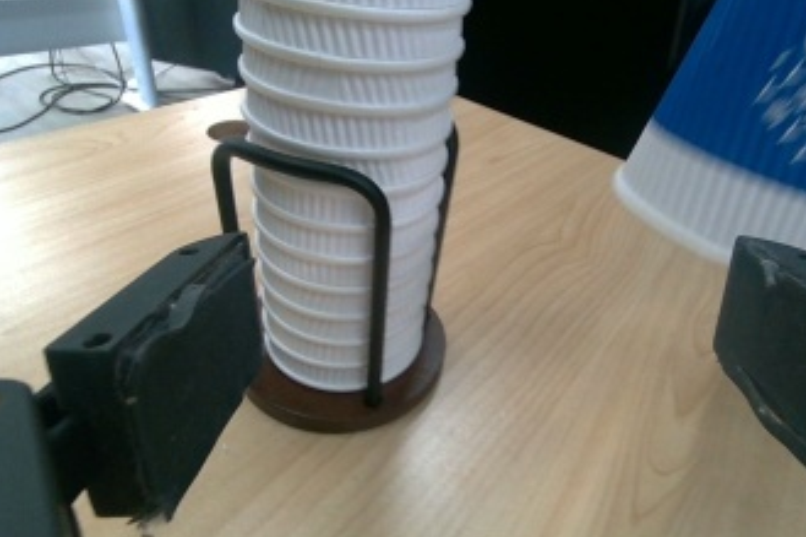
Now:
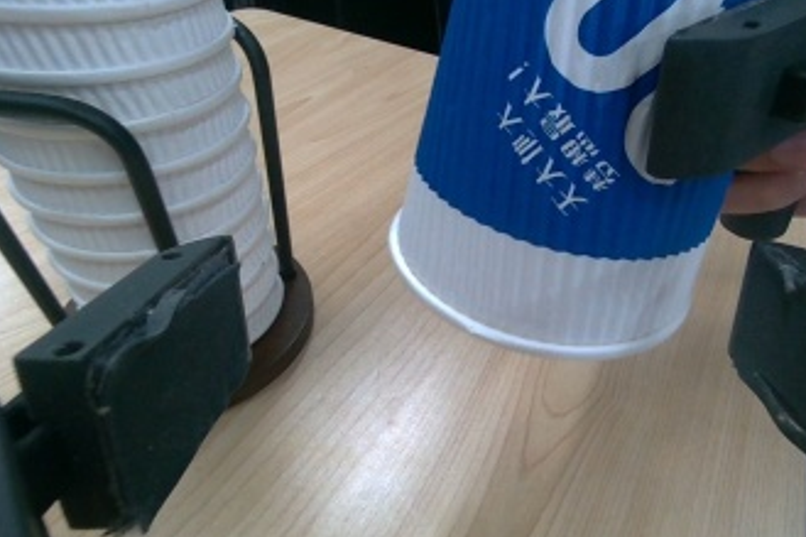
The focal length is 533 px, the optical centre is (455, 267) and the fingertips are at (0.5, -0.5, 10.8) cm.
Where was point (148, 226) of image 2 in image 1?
[373, 268]
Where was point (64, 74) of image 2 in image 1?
[351, 151]
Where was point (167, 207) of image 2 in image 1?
[384, 254]
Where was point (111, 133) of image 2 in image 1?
[372, 195]
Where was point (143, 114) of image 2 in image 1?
[391, 183]
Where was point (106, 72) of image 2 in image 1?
[379, 152]
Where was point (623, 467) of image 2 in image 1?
[724, 529]
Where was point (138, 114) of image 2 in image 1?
[388, 182]
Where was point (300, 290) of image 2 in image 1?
[435, 332]
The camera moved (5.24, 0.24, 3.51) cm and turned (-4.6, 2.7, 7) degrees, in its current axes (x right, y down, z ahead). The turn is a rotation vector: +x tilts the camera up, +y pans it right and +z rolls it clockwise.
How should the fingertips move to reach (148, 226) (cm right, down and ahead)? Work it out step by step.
Same point in image 1: (373, 268)
Lens distortion: small
Without the rotation = (373, 268) rotated by (4.6, -2.7, -7) degrees = (345, 237)
Disparity in x = 345 - 148 = 197 px
Pixels from centre = 345 - 455 = -110 px
Depth = (focal length · move right - pixels from centre · move ahead) / disparity = (533 · 5.24 - (-110) · 3.51) / 197 = (2792.92 - (-386.1)) / 197 = 3179.02 / 197 = 16.1 cm
Right of the camera = (x - centre x) · depth / focal length = (148 - 455) · 16.1 / 533 = -9.3 cm
Down from the camera = (y - centre y) · depth / focal length = (226 - 267) · 16.1 / 533 = -1.2 cm
From the fingertips = (right, down, depth) - fingertips = (-9.3, -1.2, 16.1) - (0.5, -0.5, 10.8) = (-9.8, -0.7, 5.3) cm
Would closing now pinch that exact spot? no
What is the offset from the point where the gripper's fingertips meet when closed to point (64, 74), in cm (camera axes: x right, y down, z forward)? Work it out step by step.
Same point in image 1: (351, 151)
Lens distortion: small
Without the rotation = (351, 151) rotated by (4.6, -2.7, -7) degrees = (306, 119)
Disparity in x = 306 - 64 = 242 px
Pixels from centre = 306 - 455 = -149 px
Depth = (focal length · move right - pixels from centre · move ahead) / disparity = (533 · 5.24 - (-149) · 3.51) / 242 = (2792.92 - (-522.99)) / 242 = 3315.91 / 242 = 13.7 cm
Right of the camera ≈ -10.2 cm
Down from the camera ≈ -5.0 cm
From the fingertips = (right, down, depth) - fingertips = (-10.2, -5.0, 13.7) - (0.5, -0.5, 10.8) = (-10.7, -4.5, 2.9) cm
Would closing now pinch that exact spot? no
